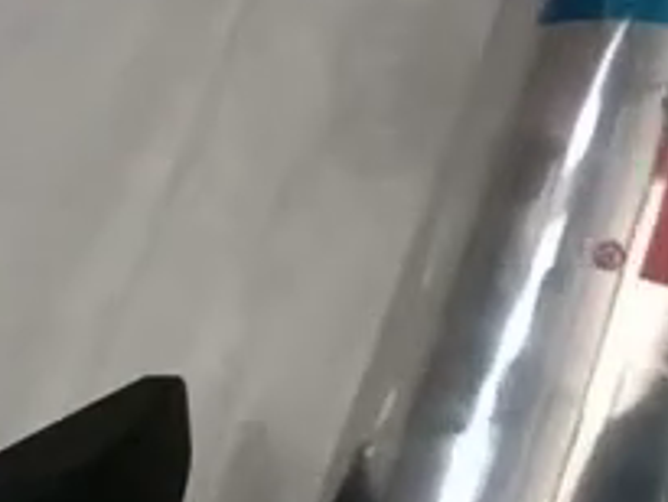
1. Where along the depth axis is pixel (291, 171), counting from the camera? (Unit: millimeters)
144
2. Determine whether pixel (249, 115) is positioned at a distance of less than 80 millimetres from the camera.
no
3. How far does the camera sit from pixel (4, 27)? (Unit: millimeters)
153
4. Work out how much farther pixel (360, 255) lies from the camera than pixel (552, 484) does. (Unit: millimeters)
60
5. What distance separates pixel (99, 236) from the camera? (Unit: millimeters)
144
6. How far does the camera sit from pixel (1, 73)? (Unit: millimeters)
152
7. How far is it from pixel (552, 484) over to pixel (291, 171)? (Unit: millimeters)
74
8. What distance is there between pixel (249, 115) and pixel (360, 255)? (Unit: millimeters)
25
